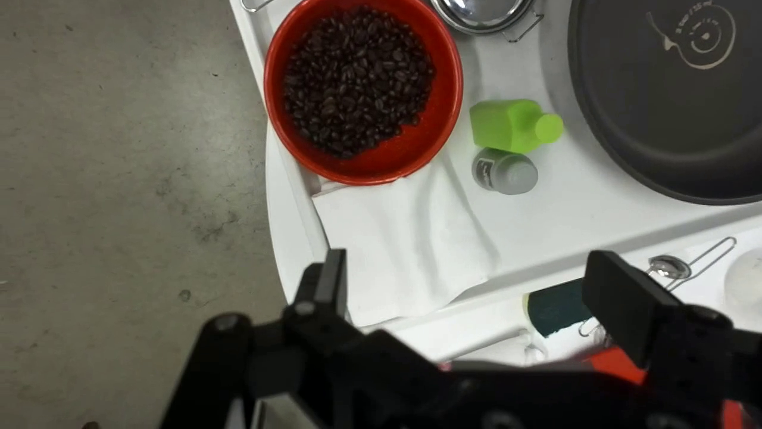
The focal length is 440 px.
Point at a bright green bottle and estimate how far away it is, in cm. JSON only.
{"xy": [515, 125], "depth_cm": 33.6}
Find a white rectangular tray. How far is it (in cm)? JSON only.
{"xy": [553, 214], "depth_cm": 44.9}
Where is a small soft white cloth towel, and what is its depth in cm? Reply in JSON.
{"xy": [411, 251], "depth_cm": 41.4}
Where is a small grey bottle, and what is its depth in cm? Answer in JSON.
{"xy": [505, 172], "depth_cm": 37.0}
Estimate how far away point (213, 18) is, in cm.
107.0
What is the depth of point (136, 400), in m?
1.324
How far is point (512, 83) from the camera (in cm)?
41.9
